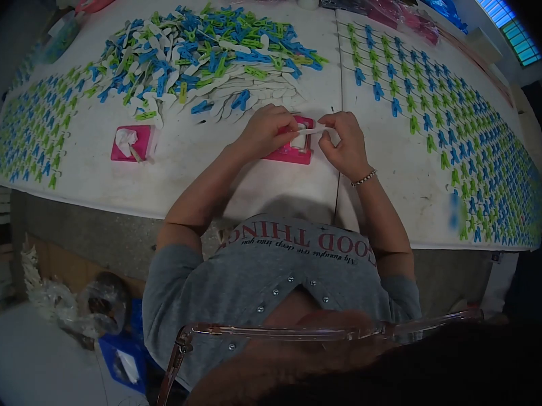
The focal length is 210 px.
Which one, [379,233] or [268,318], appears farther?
[379,233]

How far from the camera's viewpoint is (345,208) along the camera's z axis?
43.3 centimetres

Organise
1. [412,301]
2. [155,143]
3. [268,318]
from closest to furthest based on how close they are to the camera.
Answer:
[268,318] → [412,301] → [155,143]

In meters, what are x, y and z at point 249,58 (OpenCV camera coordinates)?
(-0.044, -0.335, 0.395)

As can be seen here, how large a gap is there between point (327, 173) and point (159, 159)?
1.262ft

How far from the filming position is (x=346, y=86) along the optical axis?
0.436 metres

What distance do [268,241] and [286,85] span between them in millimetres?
364

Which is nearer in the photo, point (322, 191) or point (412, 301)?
point (412, 301)

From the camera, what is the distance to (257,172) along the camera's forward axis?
43.9 cm

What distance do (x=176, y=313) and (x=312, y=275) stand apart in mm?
162

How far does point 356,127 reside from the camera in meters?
0.328

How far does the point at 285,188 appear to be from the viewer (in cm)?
43.9

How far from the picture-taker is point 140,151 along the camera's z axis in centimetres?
41.0

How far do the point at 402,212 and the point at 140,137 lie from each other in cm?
66.6

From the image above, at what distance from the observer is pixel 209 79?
1.341 feet

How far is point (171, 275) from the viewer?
225mm

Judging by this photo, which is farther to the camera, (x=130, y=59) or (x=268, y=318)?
(x=130, y=59)

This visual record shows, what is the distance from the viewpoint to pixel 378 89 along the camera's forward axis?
413 mm

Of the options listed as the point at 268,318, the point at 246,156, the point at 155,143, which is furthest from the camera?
the point at 155,143

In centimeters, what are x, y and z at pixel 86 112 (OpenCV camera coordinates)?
(-58.6, -30.1, 42.2)

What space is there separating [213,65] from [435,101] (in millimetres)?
634

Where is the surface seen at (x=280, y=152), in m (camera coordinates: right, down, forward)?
(0.020, -0.102, 0.412)

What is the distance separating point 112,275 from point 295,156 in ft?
5.132
